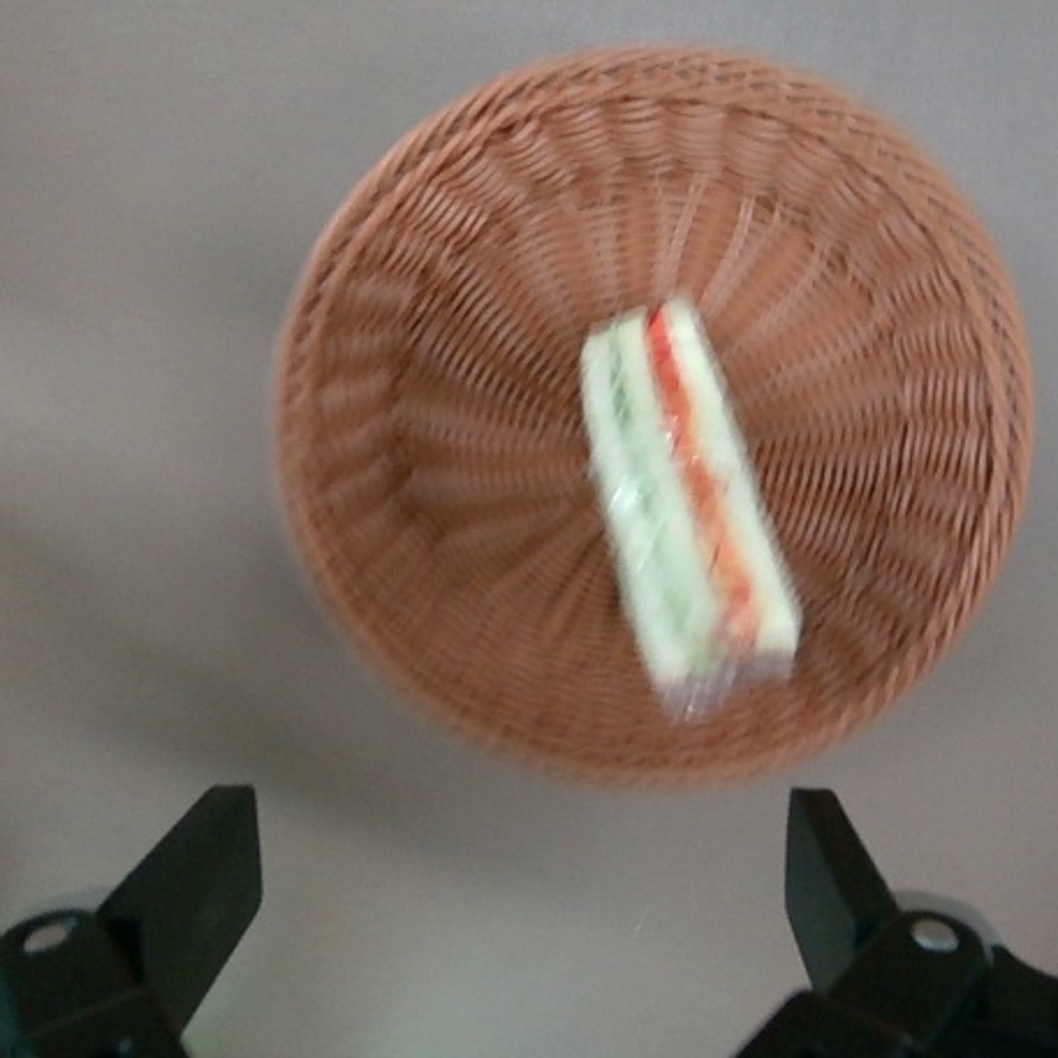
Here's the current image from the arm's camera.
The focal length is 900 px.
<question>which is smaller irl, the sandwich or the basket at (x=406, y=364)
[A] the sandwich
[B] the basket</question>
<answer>[A] the sandwich</answer>
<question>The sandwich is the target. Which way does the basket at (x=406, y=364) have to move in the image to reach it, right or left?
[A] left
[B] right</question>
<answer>[B] right</answer>
